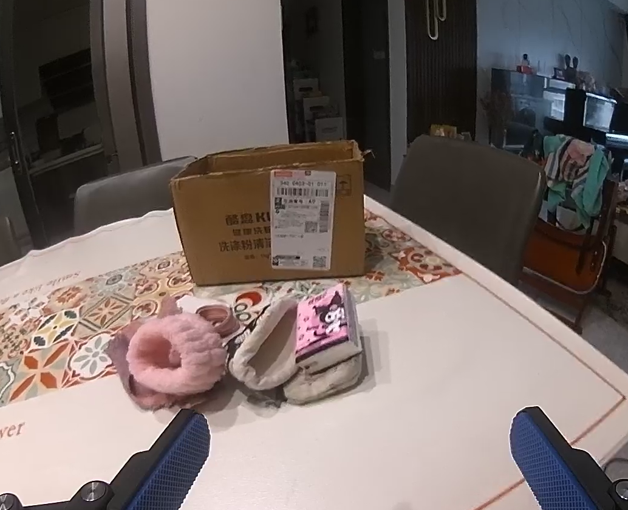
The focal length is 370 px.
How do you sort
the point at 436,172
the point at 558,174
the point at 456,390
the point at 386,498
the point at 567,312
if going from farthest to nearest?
the point at 567,312 → the point at 558,174 → the point at 436,172 → the point at 456,390 → the point at 386,498

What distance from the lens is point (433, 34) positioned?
2349mm

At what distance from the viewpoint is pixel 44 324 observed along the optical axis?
0.452 meters

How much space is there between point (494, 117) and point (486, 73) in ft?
1.308

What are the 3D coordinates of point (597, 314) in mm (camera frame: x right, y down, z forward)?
(1351, 249, 1407)

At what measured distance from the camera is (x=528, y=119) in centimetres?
283.0

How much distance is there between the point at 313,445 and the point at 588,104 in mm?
4146

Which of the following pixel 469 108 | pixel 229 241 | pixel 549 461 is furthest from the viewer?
pixel 469 108

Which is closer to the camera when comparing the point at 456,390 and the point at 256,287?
the point at 456,390

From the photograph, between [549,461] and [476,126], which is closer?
[549,461]

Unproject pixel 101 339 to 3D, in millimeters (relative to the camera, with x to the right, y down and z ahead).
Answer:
(-269, 95, 407)

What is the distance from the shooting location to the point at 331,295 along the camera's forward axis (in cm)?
33.5

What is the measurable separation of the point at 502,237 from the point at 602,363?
0.894 feet

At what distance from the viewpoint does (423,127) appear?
2.699 m

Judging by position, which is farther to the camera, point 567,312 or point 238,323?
point 567,312

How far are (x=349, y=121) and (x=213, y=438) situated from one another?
3.753m

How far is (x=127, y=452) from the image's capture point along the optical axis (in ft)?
0.840

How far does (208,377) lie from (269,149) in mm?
362

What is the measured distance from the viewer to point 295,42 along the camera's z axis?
3912 millimetres

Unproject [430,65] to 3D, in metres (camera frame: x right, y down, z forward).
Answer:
(0.825, -1.462, 2.490)

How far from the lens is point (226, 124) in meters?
1.577

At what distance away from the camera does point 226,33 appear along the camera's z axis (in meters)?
1.402

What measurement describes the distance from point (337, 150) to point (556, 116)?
11.493 ft
